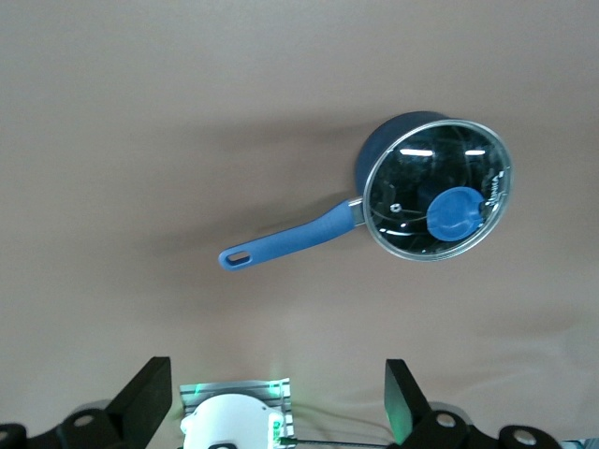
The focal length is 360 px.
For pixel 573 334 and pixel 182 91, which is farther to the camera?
pixel 573 334

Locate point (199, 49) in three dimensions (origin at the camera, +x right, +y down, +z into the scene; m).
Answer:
(-0.113, -0.199, 0.398)

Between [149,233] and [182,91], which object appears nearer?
[182,91]

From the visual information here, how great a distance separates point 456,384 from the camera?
68.4 cm

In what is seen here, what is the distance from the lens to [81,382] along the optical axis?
24.22 inches

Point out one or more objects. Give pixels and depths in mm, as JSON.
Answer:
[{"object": "pot", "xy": [432, 187], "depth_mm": 397}]

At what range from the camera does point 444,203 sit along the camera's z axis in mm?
364

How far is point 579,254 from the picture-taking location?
0.56 meters

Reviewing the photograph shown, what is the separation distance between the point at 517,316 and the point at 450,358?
13.5 centimetres

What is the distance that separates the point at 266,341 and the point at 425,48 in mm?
482

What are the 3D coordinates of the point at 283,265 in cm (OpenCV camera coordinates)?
(-2.8, 5.4, 53.4)

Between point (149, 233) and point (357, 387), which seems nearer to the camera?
point (149, 233)

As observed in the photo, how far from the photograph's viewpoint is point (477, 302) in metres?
0.59

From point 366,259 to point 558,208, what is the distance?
287mm

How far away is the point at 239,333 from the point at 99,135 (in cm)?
35.2

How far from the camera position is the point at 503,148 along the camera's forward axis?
0.39 m

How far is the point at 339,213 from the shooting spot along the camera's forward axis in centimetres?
41.6

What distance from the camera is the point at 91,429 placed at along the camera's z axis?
0.326 ft
